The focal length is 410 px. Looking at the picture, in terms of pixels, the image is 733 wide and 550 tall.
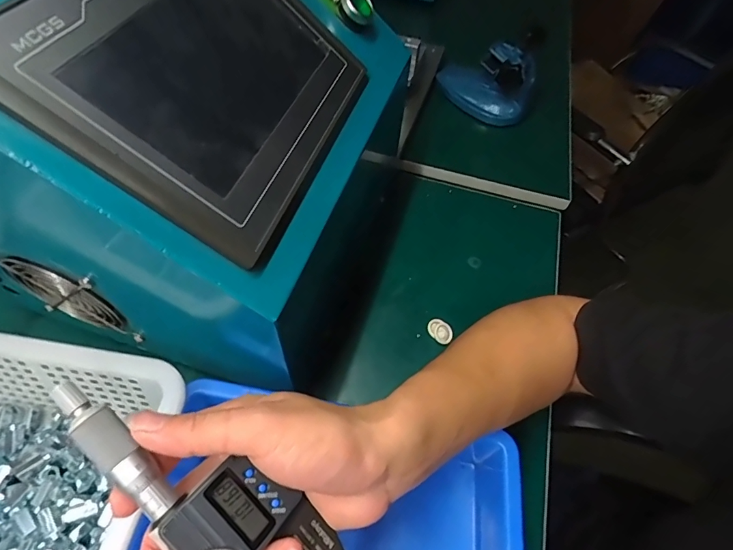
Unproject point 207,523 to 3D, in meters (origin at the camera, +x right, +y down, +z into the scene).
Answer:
(-0.070, 0.109, 0.179)

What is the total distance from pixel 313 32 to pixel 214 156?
0.464 ft

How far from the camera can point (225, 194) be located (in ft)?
0.702

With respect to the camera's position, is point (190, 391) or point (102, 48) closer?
point (102, 48)

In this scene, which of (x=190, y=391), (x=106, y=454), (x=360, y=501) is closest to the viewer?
(x=106, y=454)

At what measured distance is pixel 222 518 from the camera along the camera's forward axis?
0.183 meters

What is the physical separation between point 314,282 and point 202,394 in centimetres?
16.2

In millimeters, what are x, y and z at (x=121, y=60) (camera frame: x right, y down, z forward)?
(-121, -106, 201)

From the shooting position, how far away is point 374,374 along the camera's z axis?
1.246 feet

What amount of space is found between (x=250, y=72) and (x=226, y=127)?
4.4cm

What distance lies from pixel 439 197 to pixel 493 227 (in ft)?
0.248

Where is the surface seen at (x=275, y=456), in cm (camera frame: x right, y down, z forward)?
(-3.9, 7.8, 17.6)

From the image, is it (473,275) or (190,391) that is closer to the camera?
(190,391)

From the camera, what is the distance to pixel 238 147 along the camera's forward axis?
22.7 centimetres

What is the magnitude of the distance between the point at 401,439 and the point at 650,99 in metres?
1.281

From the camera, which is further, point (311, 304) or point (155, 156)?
point (311, 304)

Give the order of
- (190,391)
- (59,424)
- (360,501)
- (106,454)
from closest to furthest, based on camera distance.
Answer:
(106,454) → (360,501) → (190,391) → (59,424)

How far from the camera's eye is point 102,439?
180 mm

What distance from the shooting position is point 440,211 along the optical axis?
0.488 metres

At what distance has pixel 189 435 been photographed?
17.7 cm

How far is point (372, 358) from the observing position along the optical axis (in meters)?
0.392

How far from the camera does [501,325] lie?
0.298m

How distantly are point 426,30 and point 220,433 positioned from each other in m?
0.829
